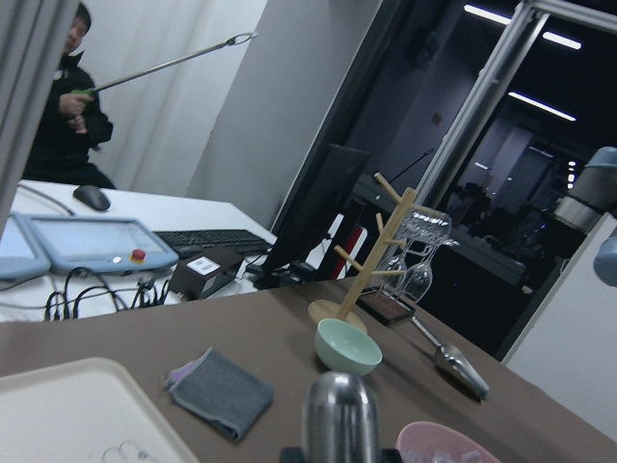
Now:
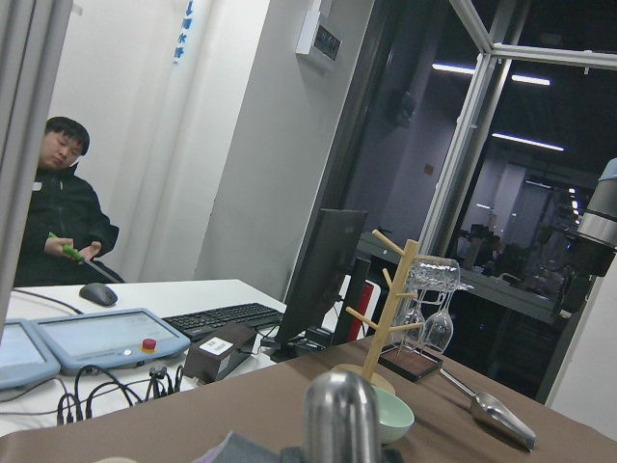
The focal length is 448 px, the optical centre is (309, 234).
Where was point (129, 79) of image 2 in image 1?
out of view
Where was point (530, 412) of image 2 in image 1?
[487, 367]
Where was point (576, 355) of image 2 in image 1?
[541, 321]
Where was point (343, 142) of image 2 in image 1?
[356, 76]
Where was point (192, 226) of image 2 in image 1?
[190, 140]
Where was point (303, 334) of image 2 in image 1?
[287, 266]
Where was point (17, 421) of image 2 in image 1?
[5, 312]
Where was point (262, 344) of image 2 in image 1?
[247, 271]
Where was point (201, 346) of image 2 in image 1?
[189, 264]
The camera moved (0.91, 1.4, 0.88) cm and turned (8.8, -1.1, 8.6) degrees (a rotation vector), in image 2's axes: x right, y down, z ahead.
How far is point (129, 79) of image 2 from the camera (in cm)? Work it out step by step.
Same point in image 1: out of view, so can't triangulate
Depth ≈ 242.8 cm
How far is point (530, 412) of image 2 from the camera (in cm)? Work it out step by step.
Same point in image 1: (487, 367)
Lens distortion: small
With the camera's turn undone = (487, 367) rotated by (-8.8, 1.1, -8.6) degrees = (532, 416)
Shift in y = 416 - 412 = 4 px, too small to triangulate
Depth ≈ 112.2 cm
